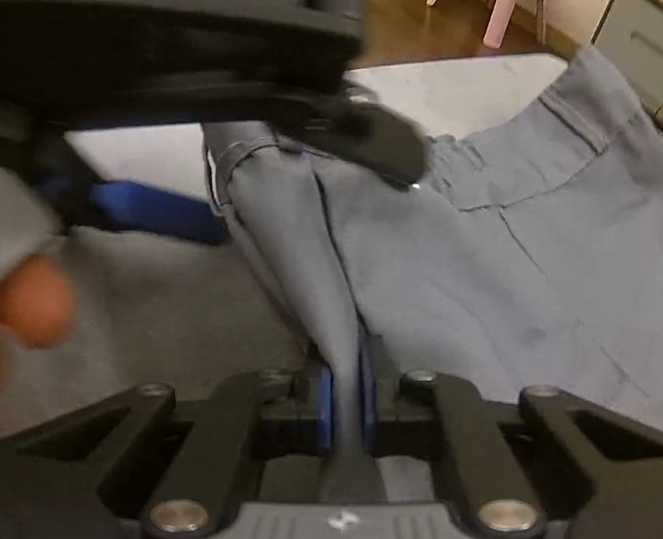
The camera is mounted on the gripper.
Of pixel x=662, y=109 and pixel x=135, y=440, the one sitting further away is pixel x=662, y=109.
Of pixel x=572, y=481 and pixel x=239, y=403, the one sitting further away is pixel x=239, y=403.
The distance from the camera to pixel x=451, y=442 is 0.075 m.
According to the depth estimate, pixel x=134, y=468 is 0.072 m from the camera.
